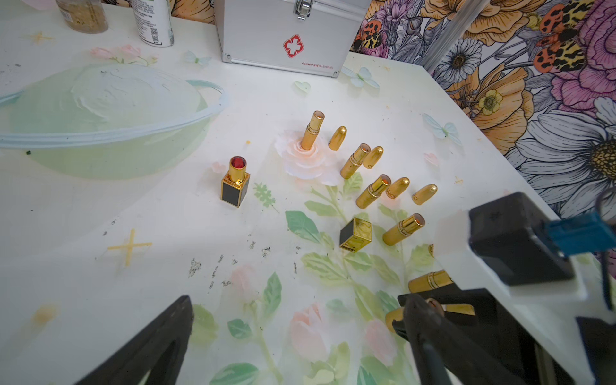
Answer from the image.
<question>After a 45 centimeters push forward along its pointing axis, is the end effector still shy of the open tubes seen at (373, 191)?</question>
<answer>no</answer>
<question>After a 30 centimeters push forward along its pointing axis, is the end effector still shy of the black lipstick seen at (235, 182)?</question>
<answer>no</answer>
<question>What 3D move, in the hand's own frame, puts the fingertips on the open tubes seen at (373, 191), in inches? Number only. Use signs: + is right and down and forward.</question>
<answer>[+3.8, +1.9, +7.6]</answer>
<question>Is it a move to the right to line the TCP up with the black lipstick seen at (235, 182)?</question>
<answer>no</answer>
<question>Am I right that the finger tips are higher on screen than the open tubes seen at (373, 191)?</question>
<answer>no</answer>
